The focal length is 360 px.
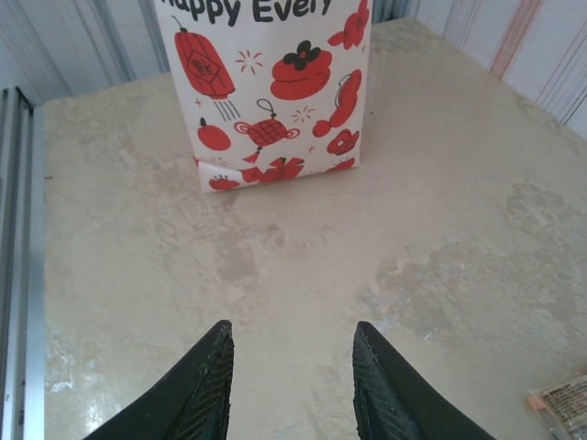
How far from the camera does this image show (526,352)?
32.7 centimetres

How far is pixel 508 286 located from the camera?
1.202 ft

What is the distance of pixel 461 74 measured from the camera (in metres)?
0.60

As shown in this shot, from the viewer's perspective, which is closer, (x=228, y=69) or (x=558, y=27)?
(x=228, y=69)

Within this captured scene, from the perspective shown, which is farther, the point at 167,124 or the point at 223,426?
the point at 167,124

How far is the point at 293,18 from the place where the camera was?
9.95 inches

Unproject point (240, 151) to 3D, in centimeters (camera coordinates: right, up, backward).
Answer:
(-5.2, 6.8, -37.2)

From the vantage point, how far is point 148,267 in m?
0.39

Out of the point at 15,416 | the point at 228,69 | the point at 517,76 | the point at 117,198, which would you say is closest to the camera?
the point at 228,69

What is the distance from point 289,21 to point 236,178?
0.652ft

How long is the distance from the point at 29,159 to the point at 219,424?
57.2cm

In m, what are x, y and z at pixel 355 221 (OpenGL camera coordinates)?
(0.075, -0.004, -0.422)

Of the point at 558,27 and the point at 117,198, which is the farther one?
the point at 558,27

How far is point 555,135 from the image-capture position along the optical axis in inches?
19.87

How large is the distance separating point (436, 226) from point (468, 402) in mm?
185

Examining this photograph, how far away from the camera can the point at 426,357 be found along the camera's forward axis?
12.84 inches

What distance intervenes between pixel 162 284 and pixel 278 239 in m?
0.13

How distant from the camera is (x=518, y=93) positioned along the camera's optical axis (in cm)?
56.6

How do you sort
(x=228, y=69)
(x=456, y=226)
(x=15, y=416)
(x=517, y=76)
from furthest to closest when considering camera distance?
(x=517, y=76)
(x=456, y=226)
(x=15, y=416)
(x=228, y=69)

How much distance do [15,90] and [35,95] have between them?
0.03 metres

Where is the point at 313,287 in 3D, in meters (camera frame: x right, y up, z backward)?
(0.022, -0.072, -0.372)

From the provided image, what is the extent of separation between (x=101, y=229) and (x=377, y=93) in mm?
445

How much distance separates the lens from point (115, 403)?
12.20 inches
